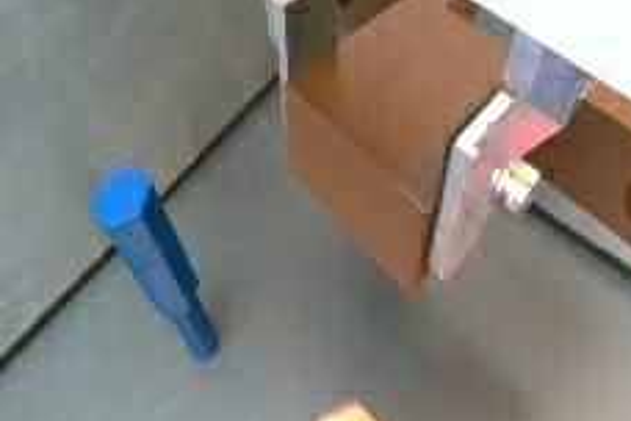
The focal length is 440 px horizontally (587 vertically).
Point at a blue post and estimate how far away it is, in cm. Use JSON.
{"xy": [125, 203], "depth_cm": 15.8}
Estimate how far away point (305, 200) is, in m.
0.28
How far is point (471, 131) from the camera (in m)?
0.12
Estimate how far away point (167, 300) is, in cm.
19.1
